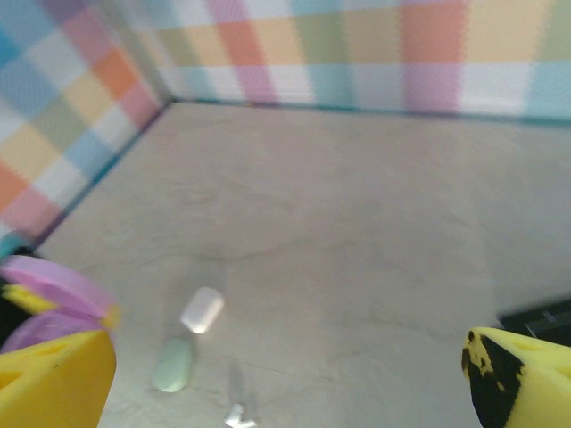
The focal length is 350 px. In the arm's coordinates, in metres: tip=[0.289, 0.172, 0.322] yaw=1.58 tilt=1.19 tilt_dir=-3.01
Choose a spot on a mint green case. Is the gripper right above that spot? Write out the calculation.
Mint green case: pixel (173, 364)
Spot straight below the gripper: below the picture
Offset right in the picture ≈ -0.223 m
Offset up in the picture ≈ 0.103 m
Picture right, in the arm's axes = (cos(yaw), sin(yaw)) = (cos(1.58), sin(1.58)) = (-0.009, 1.000)
Picture up, in the arm's axes = (-sin(yaw), cos(yaw)) = (-1.000, -0.009)
Move = offset right · picture right + offset up · picture up = -0.223 · (-0.009, 1.000) + 0.103 · (-1.000, -0.009) = (-0.101, -0.224) m
Goal = tip + move = (0.289, 0.172) + (-0.101, -0.224) = (0.188, -0.052) m
Distance to move = √((-0.101)² + (-0.224)²) = 0.246 m
Lined up (within 0.02 m)? 0.246 ≥ 0.02, so no
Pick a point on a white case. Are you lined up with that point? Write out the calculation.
White case: pixel (202, 309)
Spot straight below the gripper: below the picture
Offset right in the picture ≈ -0.197 m
Offset up in the picture ≈ 0.170 m
Picture right, in the arm's axes = (cos(yaw), sin(yaw)) = (cos(1.58), sin(1.58)) = (-0.009, 1.000)
Picture up, in the arm's axes = (-sin(yaw), cos(yaw)) = (-1.000, -0.009)
Move = offset right · picture right + offset up · picture up = -0.197 · (-0.009, 1.000) + 0.170 · (-1.000, -0.009) = (-0.168, -0.199) m
Goal = tip + move = (0.289, 0.172) + (-0.168, -0.199) = (0.121, -0.027) m
Distance to move = √((-0.168)² + (-0.199)²) = 0.260 m
Lined up (within 0.02 m)? 0.260 ≥ 0.02, so no
